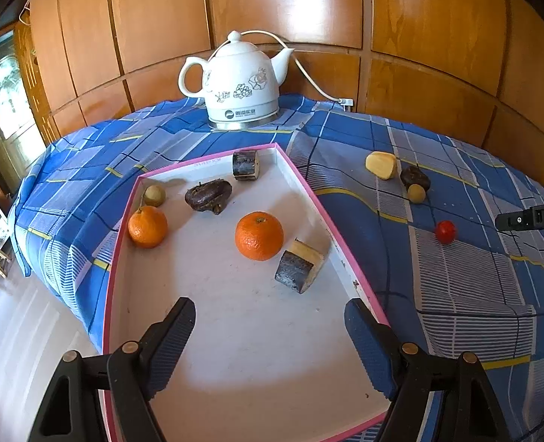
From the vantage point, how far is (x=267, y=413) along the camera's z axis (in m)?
0.11

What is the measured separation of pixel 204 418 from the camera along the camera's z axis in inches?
4.03

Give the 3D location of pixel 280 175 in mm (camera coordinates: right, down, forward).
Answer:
(11, -56, 279)

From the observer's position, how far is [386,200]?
0.25m

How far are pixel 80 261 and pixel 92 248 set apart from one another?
0.02m

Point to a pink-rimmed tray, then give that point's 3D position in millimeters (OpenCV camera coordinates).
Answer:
(304,185), at (32, -34, 219)

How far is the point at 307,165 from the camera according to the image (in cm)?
27.9

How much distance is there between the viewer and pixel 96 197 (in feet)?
0.94

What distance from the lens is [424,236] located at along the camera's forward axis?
0.21 meters

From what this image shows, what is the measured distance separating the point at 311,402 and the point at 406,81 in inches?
24.26

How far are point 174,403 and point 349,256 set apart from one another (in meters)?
0.16

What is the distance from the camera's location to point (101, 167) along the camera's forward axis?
378 mm

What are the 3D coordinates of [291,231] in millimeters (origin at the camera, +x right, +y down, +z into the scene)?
(18, 10, 214)

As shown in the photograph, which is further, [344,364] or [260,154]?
[260,154]

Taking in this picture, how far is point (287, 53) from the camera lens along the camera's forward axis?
35.7 cm

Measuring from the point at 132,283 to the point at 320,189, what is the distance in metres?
0.21

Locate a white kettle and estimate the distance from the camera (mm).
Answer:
[239,84], 351 mm

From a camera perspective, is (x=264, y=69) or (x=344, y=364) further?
(x=264, y=69)
